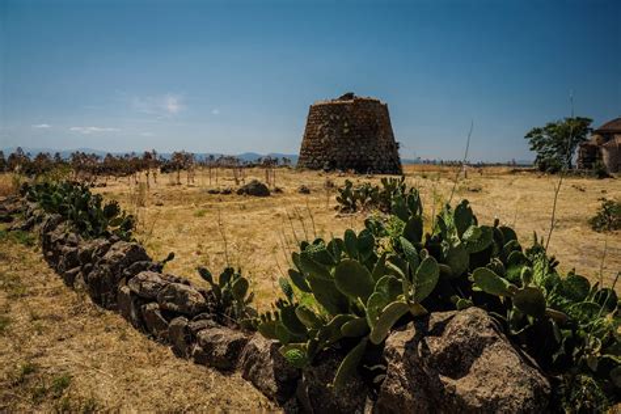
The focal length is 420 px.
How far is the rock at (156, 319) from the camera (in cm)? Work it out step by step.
Endpoints: (144, 304), (164, 340)
Real span ≈ 38.7 cm
Apparent span = sqrt((164 - 144)^2 + (340 - 304)^2) = 41 px
Distance = focal length * real span / apparent span = 420 * 38.7 / 41 = 396.4 cm
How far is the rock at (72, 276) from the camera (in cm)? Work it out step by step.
Endpoints: (79, 266), (68, 286)
Real span ≈ 28.7 cm
Apparent span = sqrt((79 - 68)^2 + (286 - 266)^2) = 23 px
Distance = focal length * real span / apparent span = 420 * 28.7 / 23 = 524.1 cm
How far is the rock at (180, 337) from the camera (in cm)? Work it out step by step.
Endpoints: (178, 317), (180, 356)
Real span ≈ 34.2 cm
Apparent span = sqrt((180 - 178)^2 + (356 - 317)^2) = 39 px
Distance = focal length * real span / apparent span = 420 * 34.2 / 39 = 368.3 cm
